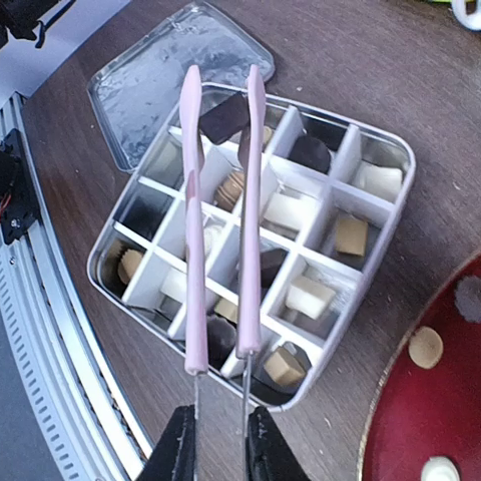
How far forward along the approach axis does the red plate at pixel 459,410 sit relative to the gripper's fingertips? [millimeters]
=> About 44 millimeters
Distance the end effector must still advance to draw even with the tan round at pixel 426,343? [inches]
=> About 2.9 inches
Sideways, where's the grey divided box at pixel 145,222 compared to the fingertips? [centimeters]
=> Left 6.2 centimeters
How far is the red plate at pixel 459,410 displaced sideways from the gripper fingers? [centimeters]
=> Right 16.1 centimeters
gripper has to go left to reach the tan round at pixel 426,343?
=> No
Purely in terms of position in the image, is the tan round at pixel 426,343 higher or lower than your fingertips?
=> Higher
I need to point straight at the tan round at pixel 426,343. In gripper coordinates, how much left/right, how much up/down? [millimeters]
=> Right 128 millimeters; down 44 millimeters
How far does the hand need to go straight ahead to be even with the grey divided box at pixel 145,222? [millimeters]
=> About 203 millimeters
